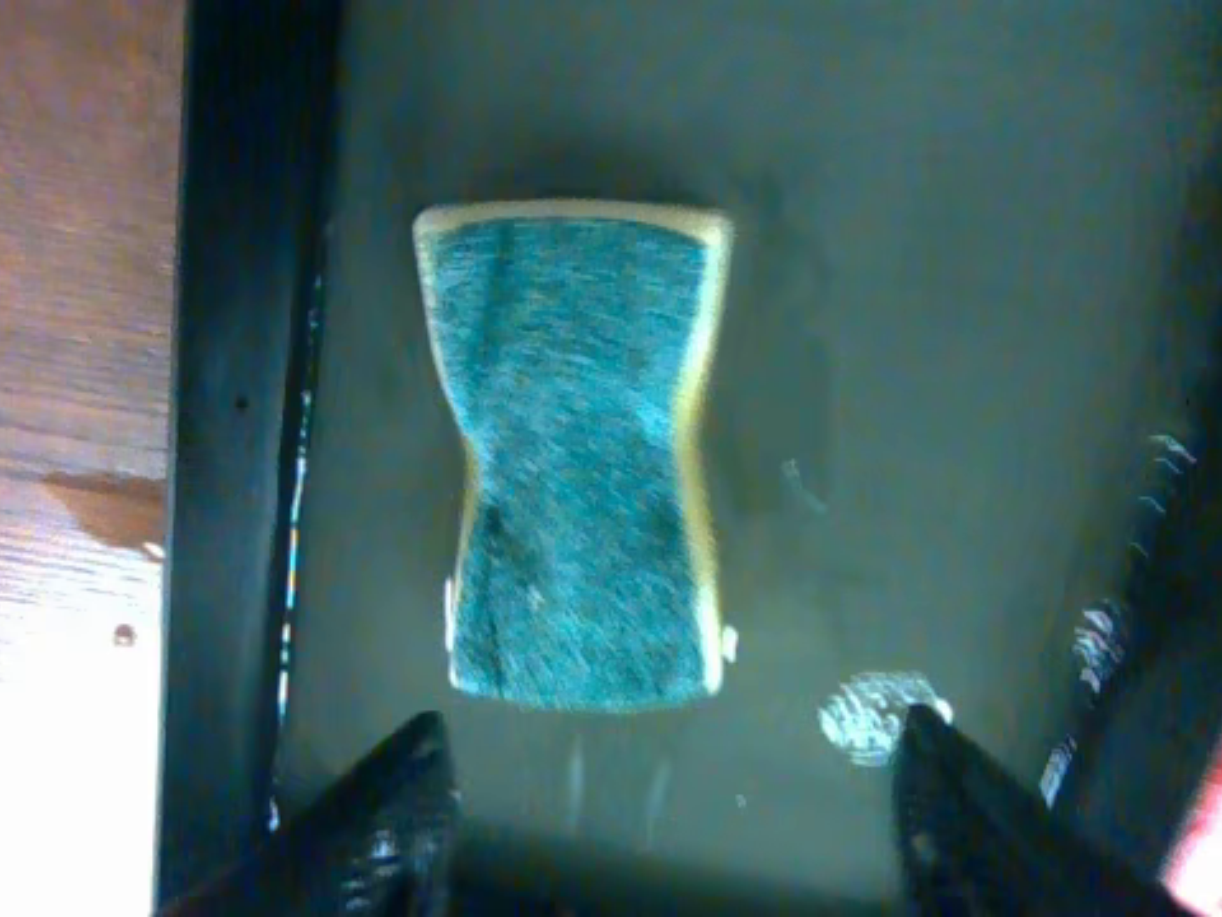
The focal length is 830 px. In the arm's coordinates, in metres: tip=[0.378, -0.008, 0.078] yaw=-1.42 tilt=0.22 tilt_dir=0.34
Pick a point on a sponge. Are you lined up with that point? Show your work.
Sponge: pixel (571, 284)
Going straight down, the gripper lands at: (690, 561)
Gap right in the image: about -0.021 m
Gap up in the image: about 0.051 m
Image right, in the arm's axes = (cos(yaw), sin(yaw)) = (cos(-1.42), sin(-1.42)) = (0.150, -0.989)
Image up, in the arm's axes = (-sin(yaw), cos(yaw)) = (0.989, 0.150)
Move = gap right * image right + gap up * image up = -0.021 * (0.150, -0.989) + 0.051 * (0.989, 0.150) = (0.047, 0.028) m
New position = tip + move = (0.378, -0.008) + (0.047, 0.028) = (0.425, 0.020) m
Length of the move = sqrt(0.047^2 + 0.028^2) = 0.055 m
Lined up (within 0.02 m)? 0.055 >= 0.02, so no
